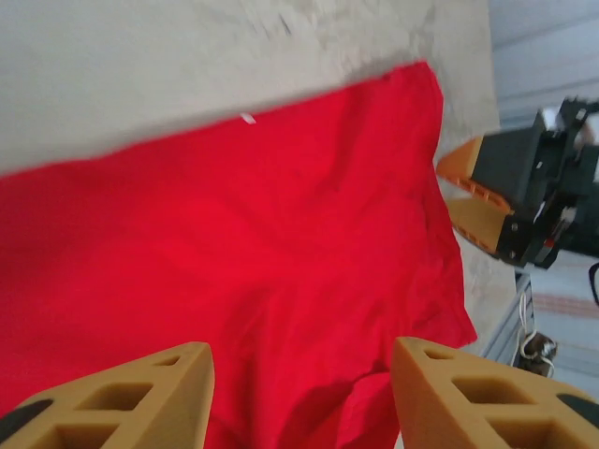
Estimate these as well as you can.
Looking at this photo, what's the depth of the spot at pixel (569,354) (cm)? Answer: Around 59.2 centimeters.
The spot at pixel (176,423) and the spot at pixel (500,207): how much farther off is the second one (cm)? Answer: Around 18.6 centimeters.
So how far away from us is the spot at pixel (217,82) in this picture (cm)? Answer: Around 18.8 centimeters.
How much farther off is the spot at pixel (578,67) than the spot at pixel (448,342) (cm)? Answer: Around 12.6 centimeters.
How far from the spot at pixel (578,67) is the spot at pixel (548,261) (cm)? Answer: Around 32.7 centimeters.
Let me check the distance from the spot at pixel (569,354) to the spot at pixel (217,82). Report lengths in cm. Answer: Around 69.8 centimeters.
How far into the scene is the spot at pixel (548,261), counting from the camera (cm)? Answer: Around 28.9 centimeters.
